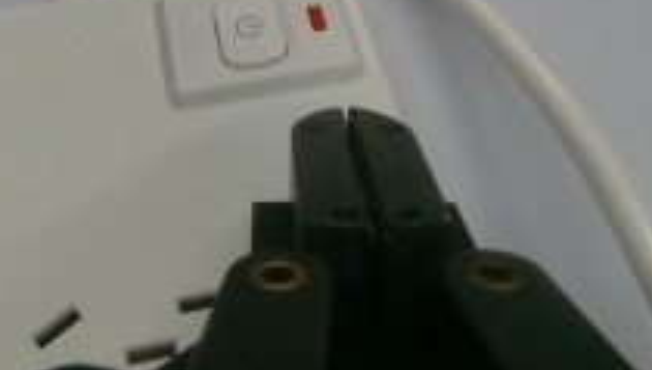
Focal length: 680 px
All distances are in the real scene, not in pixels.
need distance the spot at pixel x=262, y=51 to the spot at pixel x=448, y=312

about 74 mm

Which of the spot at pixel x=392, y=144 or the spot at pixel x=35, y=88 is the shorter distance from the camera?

the spot at pixel x=392, y=144

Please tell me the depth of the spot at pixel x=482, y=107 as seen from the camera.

about 161 mm

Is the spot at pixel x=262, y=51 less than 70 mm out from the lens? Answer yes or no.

no

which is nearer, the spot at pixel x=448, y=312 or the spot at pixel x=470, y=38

the spot at pixel x=448, y=312

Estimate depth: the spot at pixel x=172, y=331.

about 109 mm

